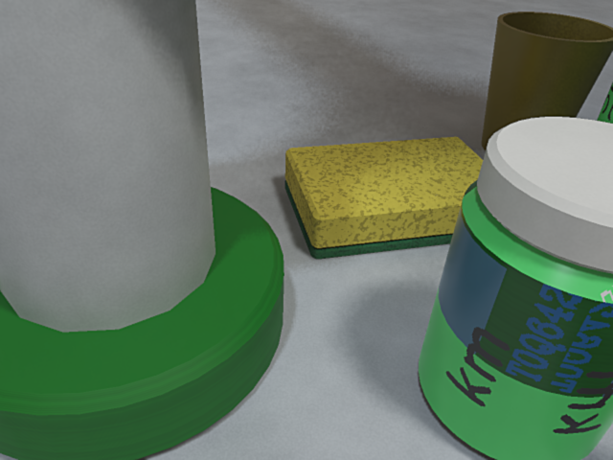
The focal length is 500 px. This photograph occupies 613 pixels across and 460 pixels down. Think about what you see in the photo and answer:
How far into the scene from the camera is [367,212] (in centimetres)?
23.2

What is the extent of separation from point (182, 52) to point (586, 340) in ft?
0.41

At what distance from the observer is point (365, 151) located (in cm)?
28.0

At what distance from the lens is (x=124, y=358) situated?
0.15m

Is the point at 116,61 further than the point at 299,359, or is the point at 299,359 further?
the point at 299,359

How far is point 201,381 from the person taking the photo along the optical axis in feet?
0.49

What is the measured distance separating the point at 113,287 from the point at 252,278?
0.05 metres

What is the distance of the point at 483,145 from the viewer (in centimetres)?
34.9

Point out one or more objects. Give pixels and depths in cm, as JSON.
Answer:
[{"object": "cup", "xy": [543, 67], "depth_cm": 28.8}]

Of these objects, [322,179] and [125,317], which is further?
[322,179]

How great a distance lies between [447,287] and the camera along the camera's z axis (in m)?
0.15

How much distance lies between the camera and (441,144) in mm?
292

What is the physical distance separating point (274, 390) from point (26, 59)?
0.426 ft

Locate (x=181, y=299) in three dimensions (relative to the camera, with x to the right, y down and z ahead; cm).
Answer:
(-4.2, 2.3, 16.6)

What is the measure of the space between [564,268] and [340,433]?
0.09m

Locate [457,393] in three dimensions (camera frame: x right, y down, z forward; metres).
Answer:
(0.047, 0.051, 0.156)

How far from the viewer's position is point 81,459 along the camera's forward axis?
0.488 feet

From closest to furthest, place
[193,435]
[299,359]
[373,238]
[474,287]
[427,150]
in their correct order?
[474,287] < [193,435] < [299,359] < [373,238] < [427,150]
